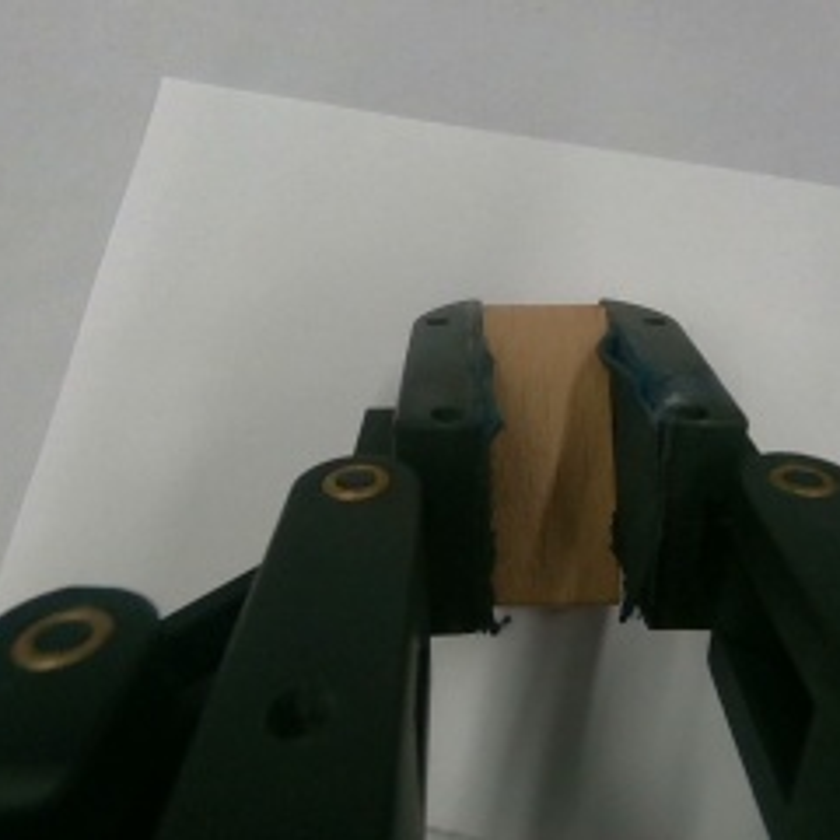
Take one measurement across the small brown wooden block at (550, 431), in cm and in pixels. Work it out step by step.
Actual size ≈ 4.0 cm
Opposite edges: (545, 307), (557, 605)
Apparent size = √((557 − 545)² + (605 − 307)²) = 298 px
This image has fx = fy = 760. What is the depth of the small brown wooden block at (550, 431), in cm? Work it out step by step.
Distance from the camera = focal length × actual size / apparent size = 760 × 4.0 / 298 = 10.2 cm
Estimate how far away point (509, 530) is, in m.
0.098
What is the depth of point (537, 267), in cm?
11.7
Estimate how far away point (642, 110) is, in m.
0.123
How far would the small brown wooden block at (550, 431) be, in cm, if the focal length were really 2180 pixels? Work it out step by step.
Distance from the camera = focal length × actual size / apparent size = 2180 × 4.0 / 298 = 29.3 cm
